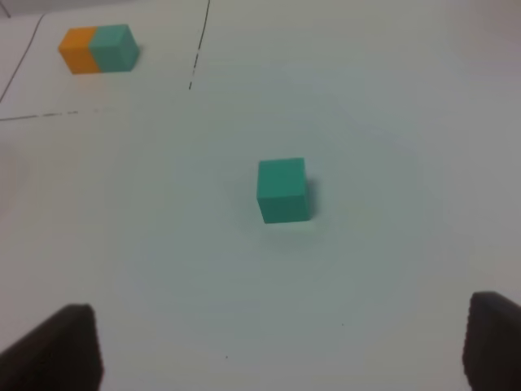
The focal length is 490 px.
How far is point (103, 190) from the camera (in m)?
0.493
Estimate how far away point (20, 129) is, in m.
0.583
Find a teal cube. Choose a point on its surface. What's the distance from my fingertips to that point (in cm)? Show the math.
Where the fingertips would meet: pixel (278, 324), depth ≈ 12.0 cm
Teal cube: pixel (282, 189), depth ≈ 40.3 cm
Forward = object depth - fingertip depth = 40.3 - 12.0 = 28.3 cm
Right of the fingertips ≈ 1.5 cm
Down from the fingertips ≈ -3.8 cm
Distance = sqrt(forward^2 + right^2 + down^2) = sqrt(28.3^2 + 1.5^2 + (-3.8)^2) = 28.6 cm
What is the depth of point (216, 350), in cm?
36.4
